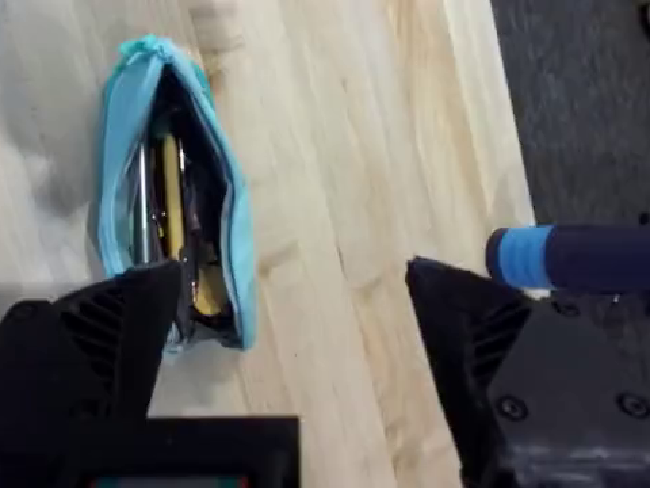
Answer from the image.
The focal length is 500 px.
Query: Need depth of point [423, 186] from the camera. Tell me briefly.
Result: Looking through the camera, point [423, 186] is about 55.7 centimetres away.
Query: Work out whether point [266, 403] or the tan wooden pen @ [175, 218] is the more distant one. Answer in a sentence.
Result: Of the two, point [266, 403] and the tan wooden pen @ [175, 218], the farther is point [266, 403].
Query: Which of the silver-grey pen @ [142, 208] and point [436, 126] is at the front, depth-wise? Answer in a sentence.
Result: Of the two, the silver-grey pen @ [142, 208] and point [436, 126], the one nearest the camera is the silver-grey pen @ [142, 208].
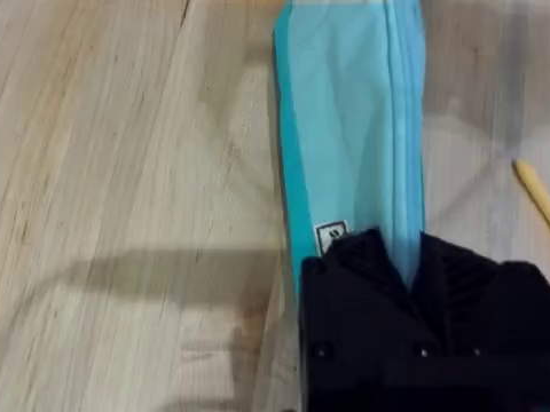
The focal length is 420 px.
Query: Need depth of point [230, 142] from the camera. Tell me briefly.
Result: Looking through the camera, point [230, 142] is about 27.0 centimetres away.
Query: Work out whether the pencil pouch @ [348, 126] or point [472, 220] is the more distant one. Answer in a sentence.
Result: Of the two, the pencil pouch @ [348, 126] and point [472, 220], the farther is point [472, 220].
Query: Which of point [335, 198] and point [211, 110] is at the front, depth-wise? Answer in a sentence.
Result: Of the two, point [335, 198] and point [211, 110], the one nearest the camera is point [335, 198].
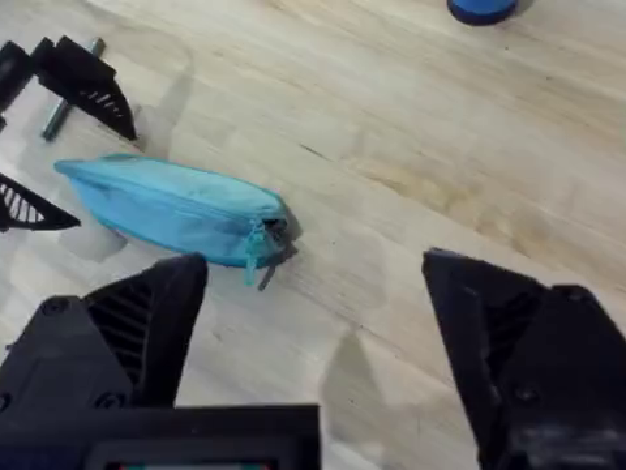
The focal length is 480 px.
Query: Need depth of the slim grey pen @ [60, 119] from the camera. Answer in a sentence.
Result: Looking through the camera, the slim grey pen @ [60, 119] is about 57.2 centimetres away.
Query: Work out whether point [74, 99] or point [31, 145] is the more distant one. Answer in a sentence.
Result: Of the two, point [74, 99] and point [31, 145], the farther is point [31, 145].
Query: Which of point [235, 25] and point [523, 50] is at the front, depth-wise? Answer in a sentence.
Result: Of the two, point [235, 25] and point [523, 50], the one nearest the camera is point [523, 50].
